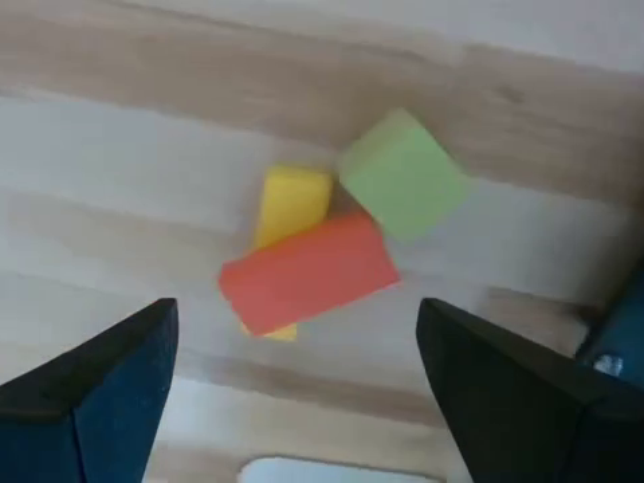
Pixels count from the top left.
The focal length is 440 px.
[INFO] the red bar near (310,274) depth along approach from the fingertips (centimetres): 5.0
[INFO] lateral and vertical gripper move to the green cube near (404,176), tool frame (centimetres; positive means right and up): (3.7, 2.7)
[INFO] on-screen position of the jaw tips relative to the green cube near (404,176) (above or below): below
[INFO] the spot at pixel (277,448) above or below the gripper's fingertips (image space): below
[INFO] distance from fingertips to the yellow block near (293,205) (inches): 2.6
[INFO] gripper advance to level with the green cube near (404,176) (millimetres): 46
